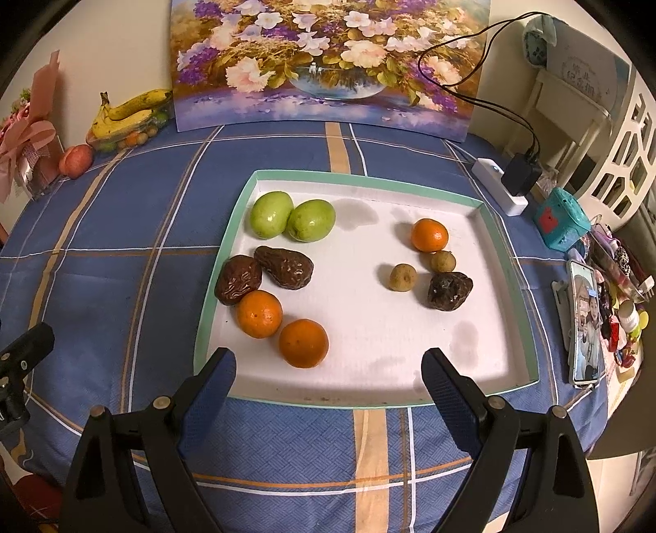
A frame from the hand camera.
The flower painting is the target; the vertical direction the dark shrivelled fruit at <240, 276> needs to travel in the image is up.
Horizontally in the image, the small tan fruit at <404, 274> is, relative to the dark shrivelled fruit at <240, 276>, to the right.
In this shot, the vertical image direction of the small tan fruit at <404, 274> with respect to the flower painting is down.
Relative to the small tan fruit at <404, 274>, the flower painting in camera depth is farther.
